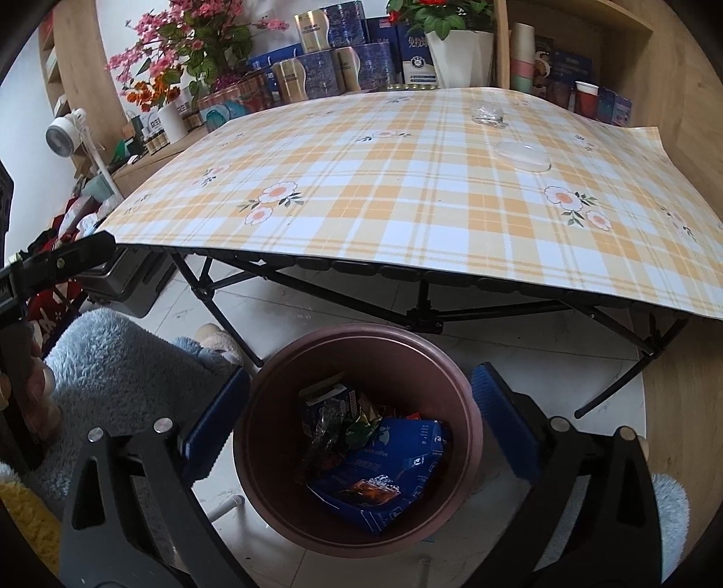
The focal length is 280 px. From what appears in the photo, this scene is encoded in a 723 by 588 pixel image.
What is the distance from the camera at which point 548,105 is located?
412mm

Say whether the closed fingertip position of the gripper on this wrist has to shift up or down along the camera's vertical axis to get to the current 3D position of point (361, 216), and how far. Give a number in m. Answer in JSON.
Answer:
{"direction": "up", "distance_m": 0.091}

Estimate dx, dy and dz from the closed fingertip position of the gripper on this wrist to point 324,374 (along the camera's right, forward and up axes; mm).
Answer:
(-52, 232, -77)

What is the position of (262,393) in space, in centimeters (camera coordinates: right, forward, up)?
(-11.6, 29.5, -12.0)

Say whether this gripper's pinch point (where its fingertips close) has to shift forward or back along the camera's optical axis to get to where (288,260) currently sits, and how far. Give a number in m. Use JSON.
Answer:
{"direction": "forward", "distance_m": 0.061}

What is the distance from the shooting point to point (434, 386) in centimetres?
30.7

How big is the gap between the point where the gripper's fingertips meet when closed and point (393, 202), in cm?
13.1

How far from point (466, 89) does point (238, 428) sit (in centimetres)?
75.6

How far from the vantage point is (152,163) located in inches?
35.73

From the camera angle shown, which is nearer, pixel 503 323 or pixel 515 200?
pixel 515 200

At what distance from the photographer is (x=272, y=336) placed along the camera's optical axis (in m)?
0.748

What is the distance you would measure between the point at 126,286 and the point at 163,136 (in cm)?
75.0

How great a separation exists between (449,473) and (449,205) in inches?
10.17

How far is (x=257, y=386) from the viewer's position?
292 mm

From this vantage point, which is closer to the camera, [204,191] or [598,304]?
[598,304]

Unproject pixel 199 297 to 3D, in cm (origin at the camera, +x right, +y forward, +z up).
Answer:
(-30.4, 45.6, -1.4)

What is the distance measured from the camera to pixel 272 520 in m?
0.186

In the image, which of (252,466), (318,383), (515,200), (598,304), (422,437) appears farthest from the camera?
(318,383)

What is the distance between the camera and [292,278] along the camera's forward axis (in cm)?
34.9

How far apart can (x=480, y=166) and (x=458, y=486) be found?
30.1 cm

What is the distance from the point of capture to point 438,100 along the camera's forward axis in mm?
433

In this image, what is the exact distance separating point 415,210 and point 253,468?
299 mm

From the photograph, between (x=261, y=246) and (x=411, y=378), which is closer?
(x=261, y=246)

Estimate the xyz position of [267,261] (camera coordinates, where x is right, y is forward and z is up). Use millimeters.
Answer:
(-71, 200, 21)

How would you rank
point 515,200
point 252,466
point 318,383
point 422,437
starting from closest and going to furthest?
point 515,200 → point 252,466 → point 422,437 → point 318,383

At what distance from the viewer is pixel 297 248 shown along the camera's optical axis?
0.188m

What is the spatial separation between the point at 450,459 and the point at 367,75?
0.966m
